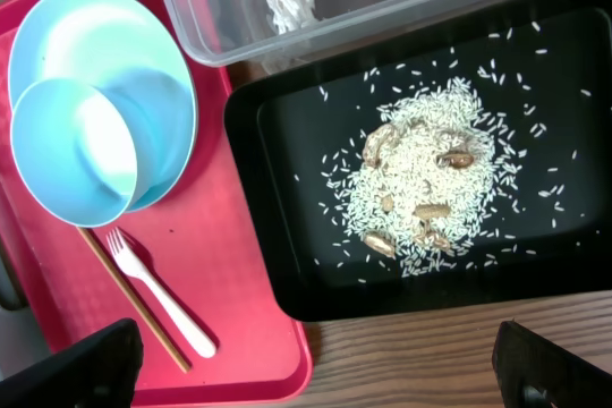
the red tray @ (196, 234) L-R distance from jaws = left 11.2 centimetres
the white plastic fork @ (133, 268) L-R distance from jaws = left 17.9 centimetres
the bowl @ (85, 170) L-R distance from jaws = left 21.7 centimetres
